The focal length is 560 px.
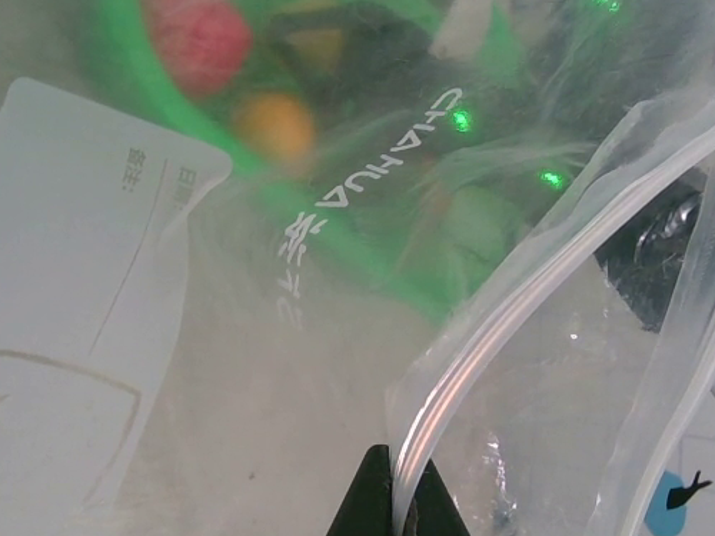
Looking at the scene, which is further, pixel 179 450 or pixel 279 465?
pixel 279 465

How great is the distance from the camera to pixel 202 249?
1.246ft

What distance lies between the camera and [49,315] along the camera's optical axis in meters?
0.285

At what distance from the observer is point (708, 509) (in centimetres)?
61.5

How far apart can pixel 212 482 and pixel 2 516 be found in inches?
4.71

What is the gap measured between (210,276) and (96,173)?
0.097m

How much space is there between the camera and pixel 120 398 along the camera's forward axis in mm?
310

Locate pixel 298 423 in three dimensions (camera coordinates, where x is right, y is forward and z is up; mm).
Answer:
(-44, 422, -117)

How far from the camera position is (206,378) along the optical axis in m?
0.355

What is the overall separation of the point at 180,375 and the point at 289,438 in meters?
0.109

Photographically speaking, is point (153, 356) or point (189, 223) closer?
point (153, 356)

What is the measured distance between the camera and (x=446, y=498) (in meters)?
0.072

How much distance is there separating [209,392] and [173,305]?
59mm

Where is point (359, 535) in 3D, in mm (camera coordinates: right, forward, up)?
(0, 64, -31)

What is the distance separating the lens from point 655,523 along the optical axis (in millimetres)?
647

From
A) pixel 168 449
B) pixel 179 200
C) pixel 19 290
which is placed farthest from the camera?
pixel 179 200

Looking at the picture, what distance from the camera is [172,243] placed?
0.363 metres
